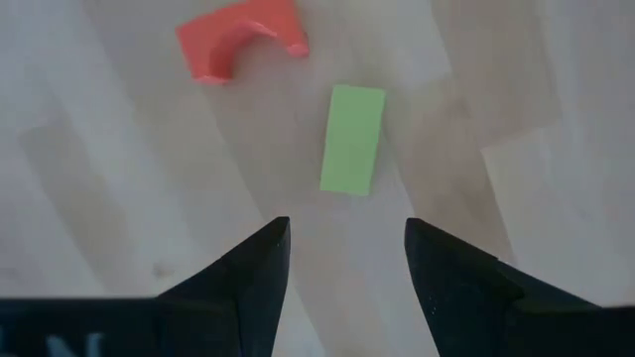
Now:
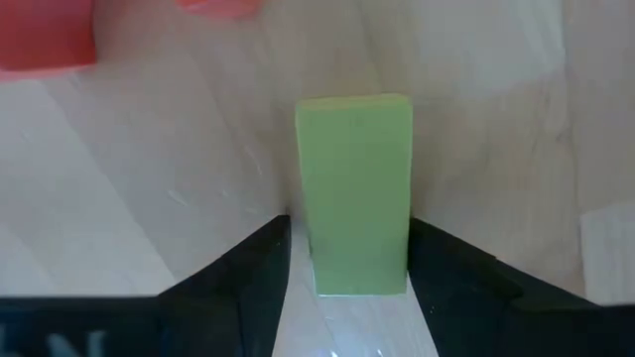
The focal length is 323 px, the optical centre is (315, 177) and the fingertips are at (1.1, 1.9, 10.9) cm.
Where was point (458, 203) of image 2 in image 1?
[410, 147]
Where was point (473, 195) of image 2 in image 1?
[418, 142]
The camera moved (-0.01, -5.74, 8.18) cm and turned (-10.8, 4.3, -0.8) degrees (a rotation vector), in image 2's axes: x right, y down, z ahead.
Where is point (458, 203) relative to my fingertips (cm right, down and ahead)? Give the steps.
Same point in image 1: (410, 147)
Lens distortion: small
Corrected for the turn = (410, 147) rotated by (10.8, -4.3, 0.8) degrees = (388, 86)
Parallax in y = 86 - 203 = -117 px
Pixels from centre = 86 - 177 = -91 px
Depth = (focal length * move down - pixels from centre * move ahead) / parallax = (323 * (-5.74) - (-91) * 8.18) / (-117) = (-1854.02 - (-744.38)) / (-117) = -1109.64 / (-117) = 9.5 cm
Right of the camera = (x - centre x) * depth / focal length = (458 - 315) * 9.5 / 323 = 4.2 cm
Down from the camera = (y - centre y) * depth / focal length = (203 - 177) * 9.5 / 323 = 0.8 cm
From the fingertips = (right, down, depth) - fingertips = (4.2, 0.8, 9.5) - (1.1, 1.9, 10.9) = (3.1, -1.1, -1.4) cm
Between the fingers? maybe
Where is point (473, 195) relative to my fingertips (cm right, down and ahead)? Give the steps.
Same point in image 1: (418, 142)
Lens distortion: small
Corrected for the turn = (418, 142) rotated by (10.8, -4.3, 0.8) degrees = (396, 81)
Parallax in y = 81 - 195 = -114 px
Pixels from centre = 81 - 177 = -96 px
Depth = (focal length * move down - pixels from centre * move ahead) / parallax = (323 * (-5.74) - (-96) * 8.18) / (-114) = (-1854.02 - (-785.28)) / (-114) = -1068.74 / (-114) = 9.4 cm
Right of the camera = (x - centre x) * depth / focal length = (473 - 315) * 9.4 / 323 = 4.6 cm
Down from the camera = (y - centre y) * depth / focal length = (195 - 177) * 9.4 / 323 = 0.5 cm
From the fingertips = (right, down, depth) - fingertips = (4.6, 0.5, 9.4) - (1.1, 1.9, 10.9) = (3.5, -1.4, -1.5) cm
Between the fingers? no
